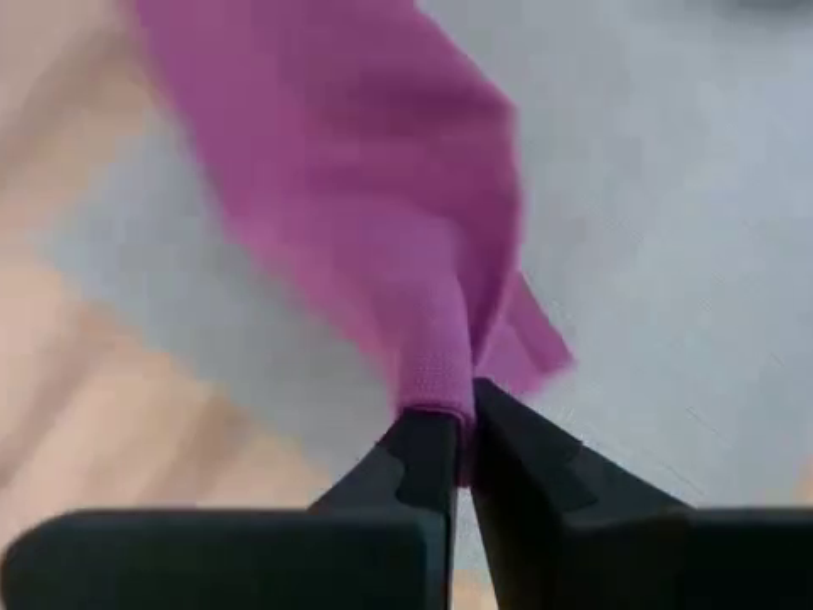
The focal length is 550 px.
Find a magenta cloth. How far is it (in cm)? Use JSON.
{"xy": [342, 112], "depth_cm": 24.3}
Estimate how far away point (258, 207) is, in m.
0.239
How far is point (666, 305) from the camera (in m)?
0.294
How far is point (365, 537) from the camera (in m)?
0.034
